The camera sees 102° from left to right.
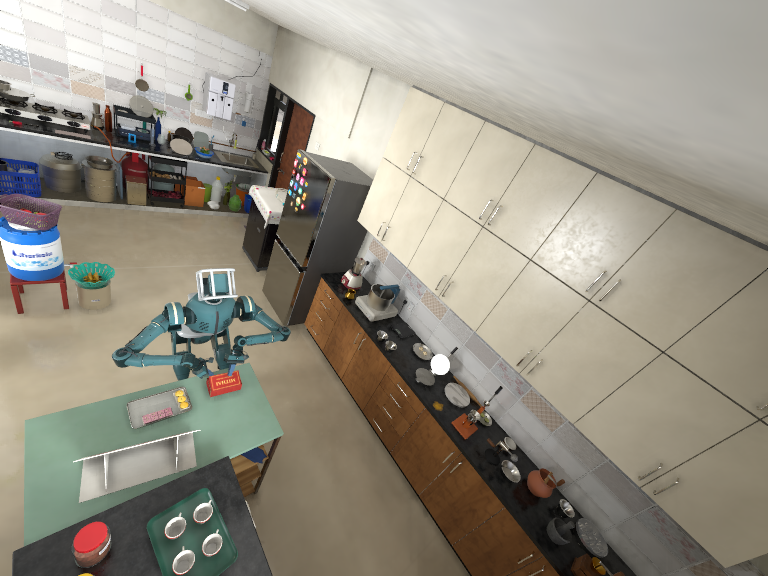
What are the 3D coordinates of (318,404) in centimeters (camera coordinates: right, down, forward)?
(-63.7, 113.4, 300.8)

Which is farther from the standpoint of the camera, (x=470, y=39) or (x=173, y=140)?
(x=173, y=140)

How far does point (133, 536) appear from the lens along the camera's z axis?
1232 mm

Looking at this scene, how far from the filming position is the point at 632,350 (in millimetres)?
1634

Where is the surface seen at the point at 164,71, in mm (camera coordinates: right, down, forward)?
(-2809, -2771, 3956)

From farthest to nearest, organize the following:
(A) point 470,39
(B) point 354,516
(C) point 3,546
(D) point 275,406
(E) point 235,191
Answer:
(E) point 235,191
(D) point 275,406
(B) point 354,516
(C) point 3,546
(A) point 470,39

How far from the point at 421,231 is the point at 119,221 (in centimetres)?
395.4

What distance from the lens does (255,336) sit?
1.97 meters

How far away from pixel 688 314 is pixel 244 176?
19.344 feet

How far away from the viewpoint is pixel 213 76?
414.3 cm

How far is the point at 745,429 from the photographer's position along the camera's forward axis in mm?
1376

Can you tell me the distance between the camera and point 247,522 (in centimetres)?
140.8

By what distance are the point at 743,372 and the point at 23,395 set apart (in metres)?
4.17

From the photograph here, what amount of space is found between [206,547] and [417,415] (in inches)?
62.76

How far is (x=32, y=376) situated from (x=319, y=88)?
12.802 ft

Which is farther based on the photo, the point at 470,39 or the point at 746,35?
the point at 470,39

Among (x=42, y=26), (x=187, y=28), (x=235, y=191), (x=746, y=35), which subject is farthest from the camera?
(x=235, y=191)

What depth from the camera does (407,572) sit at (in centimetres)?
222.2

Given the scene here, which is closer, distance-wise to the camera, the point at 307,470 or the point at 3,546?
the point at 3,546

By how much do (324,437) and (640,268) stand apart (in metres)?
2.62

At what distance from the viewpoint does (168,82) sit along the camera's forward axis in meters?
4.04

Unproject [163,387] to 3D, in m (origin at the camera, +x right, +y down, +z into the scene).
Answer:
(-1.266, 0.571, 1.775)

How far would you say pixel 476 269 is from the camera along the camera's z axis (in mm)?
2226
